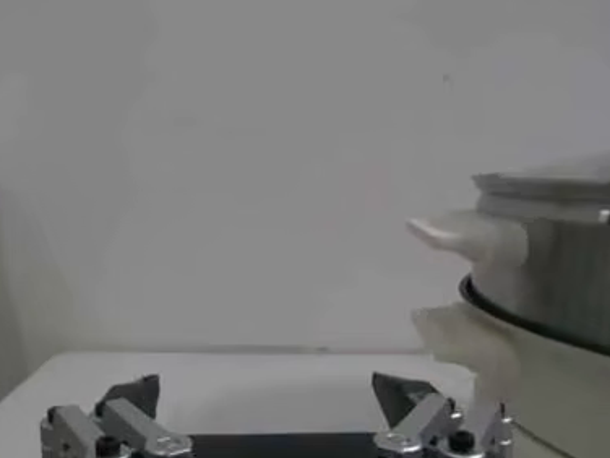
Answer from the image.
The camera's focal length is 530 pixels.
What's the depth to the spot at pixel column 101, row 237 in centimetres?
63.1
Please compute the straight-line distance between the spot at pixel column 34, row 288 and the spot at pixel column 500, row 382. Use centimetres.
55.6
Estimate depth: the spot at pixel column 86, row 138. Use centimetres.
61.6
What is the distance between the camera and the spot at pixel column 382, row 67 in centimetres?
62.6
For the spot at pixel column 500, row 382 and the spot at pixel column 605, row 86, which is farther from the camera?
spot at pixel column 605, row 86
Range to the spot at pixel column 55, row 362 in centimetres?
58.2
